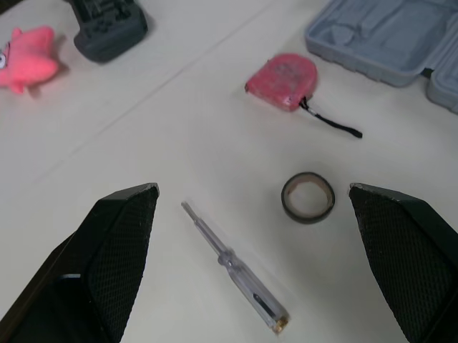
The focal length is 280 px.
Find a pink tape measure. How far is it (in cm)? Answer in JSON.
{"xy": [285, 82], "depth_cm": 27.5}
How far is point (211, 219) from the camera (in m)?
0.247
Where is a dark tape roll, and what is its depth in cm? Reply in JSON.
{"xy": [296, 214], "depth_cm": 23.2}
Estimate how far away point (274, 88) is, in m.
0.275
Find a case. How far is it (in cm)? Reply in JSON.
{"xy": [390, 41], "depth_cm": 28.0}
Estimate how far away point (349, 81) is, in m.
0.278
